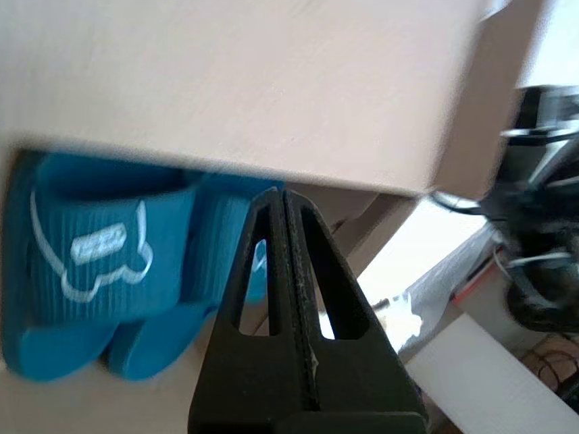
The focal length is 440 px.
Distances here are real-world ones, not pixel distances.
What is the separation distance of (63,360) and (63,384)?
0.112ft

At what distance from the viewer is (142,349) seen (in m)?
0.35

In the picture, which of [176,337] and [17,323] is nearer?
[17,323]

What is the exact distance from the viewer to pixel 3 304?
0.898 ft

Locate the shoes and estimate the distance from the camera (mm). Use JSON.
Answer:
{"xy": [95, 258], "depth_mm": 227}

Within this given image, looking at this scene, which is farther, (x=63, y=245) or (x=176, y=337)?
(x=176, y=337)

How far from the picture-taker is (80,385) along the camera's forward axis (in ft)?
1.12

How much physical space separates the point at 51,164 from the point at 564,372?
1604mm

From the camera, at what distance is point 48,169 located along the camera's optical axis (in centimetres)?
20.7

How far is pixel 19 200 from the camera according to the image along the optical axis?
214 millimetres

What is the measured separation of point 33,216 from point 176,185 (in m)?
0.08

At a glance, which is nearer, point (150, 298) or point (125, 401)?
point (150, 298)

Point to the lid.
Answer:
[215, 76]

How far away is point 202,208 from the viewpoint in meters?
0.28

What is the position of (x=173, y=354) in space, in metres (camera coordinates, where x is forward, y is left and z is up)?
(0.385, 0.105, -0.124)

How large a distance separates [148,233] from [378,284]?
779 millimetres

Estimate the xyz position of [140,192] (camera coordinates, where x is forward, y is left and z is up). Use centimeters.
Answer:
(24.3, 8.5, 1.4)

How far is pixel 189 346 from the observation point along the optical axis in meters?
0.42

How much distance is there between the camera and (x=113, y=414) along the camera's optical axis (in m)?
0.35
